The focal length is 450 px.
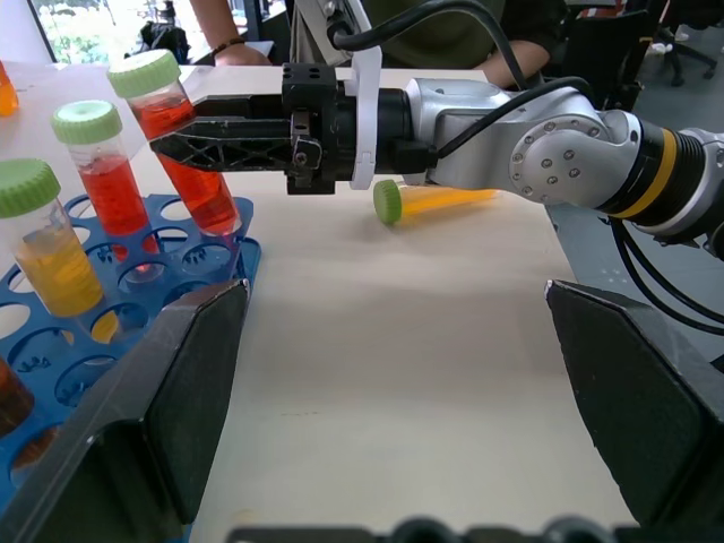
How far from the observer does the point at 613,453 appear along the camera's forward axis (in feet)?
0.248

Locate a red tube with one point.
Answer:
(104,179)

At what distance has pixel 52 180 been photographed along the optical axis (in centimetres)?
20.0

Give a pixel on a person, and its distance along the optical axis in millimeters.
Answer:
[231, 45], 801 millimeters

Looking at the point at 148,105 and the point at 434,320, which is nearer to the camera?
the point at 148,105

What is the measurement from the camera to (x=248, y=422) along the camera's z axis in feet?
0.784

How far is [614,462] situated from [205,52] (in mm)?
1041

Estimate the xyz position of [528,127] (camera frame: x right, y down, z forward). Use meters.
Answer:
(0.089, -0.078, 0.237)

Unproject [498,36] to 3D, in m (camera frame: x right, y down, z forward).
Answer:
(0.075, -0.131, 0.244)

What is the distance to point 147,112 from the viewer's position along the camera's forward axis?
220 mm

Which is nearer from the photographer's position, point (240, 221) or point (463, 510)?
point (463, 510)

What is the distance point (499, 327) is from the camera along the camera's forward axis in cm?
28.3

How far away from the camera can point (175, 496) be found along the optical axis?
66 millimetres

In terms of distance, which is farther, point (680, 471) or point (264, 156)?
point (264, 156)

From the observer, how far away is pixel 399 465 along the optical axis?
218mm

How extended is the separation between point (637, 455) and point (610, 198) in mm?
224

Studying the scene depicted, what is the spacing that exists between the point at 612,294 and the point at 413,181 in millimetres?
192

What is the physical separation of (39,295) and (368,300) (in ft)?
0.618

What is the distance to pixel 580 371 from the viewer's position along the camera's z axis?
0.283 feet

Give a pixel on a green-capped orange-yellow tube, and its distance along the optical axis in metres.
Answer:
(436, 200), 0.369 metres
